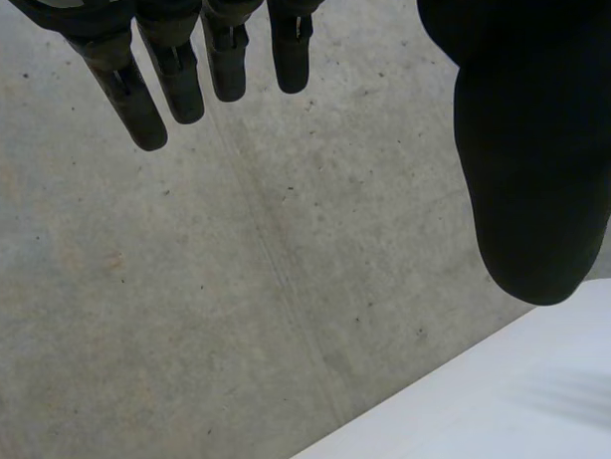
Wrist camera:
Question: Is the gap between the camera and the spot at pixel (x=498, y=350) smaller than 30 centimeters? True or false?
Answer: false

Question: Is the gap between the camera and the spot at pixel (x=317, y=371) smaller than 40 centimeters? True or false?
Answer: false

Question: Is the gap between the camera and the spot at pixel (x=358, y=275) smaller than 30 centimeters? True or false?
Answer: false

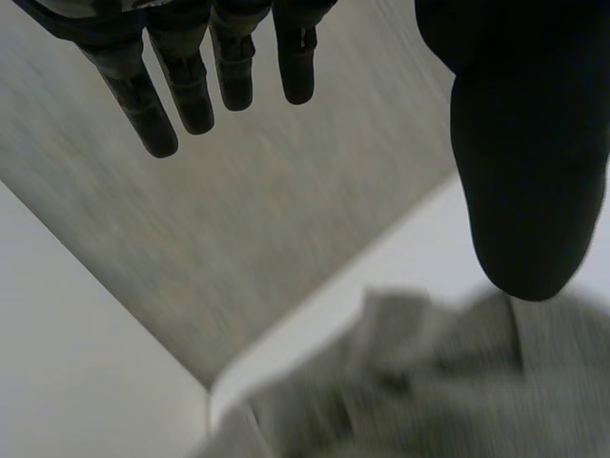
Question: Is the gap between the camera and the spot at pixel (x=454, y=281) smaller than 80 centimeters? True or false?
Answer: true

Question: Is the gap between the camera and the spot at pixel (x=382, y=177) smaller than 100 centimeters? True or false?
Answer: true

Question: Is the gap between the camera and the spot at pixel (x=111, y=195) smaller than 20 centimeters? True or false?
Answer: false

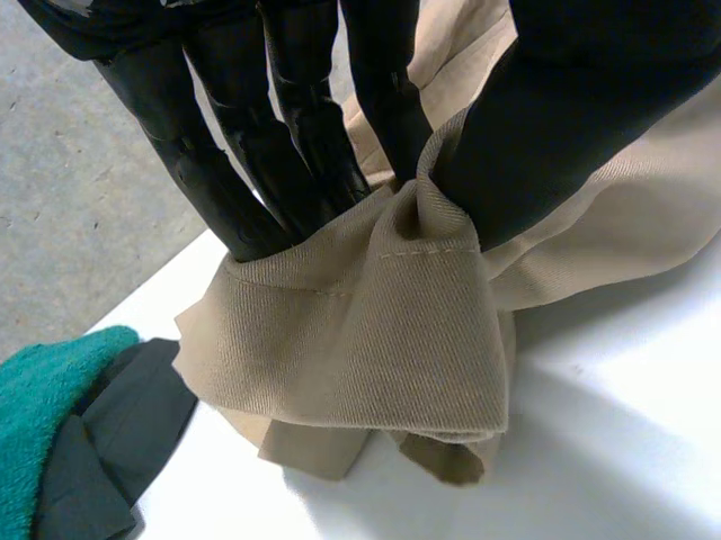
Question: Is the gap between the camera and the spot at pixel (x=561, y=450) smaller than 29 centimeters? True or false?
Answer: true

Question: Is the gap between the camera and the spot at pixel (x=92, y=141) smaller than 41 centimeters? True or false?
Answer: false

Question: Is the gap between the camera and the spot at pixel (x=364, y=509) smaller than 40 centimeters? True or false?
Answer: true

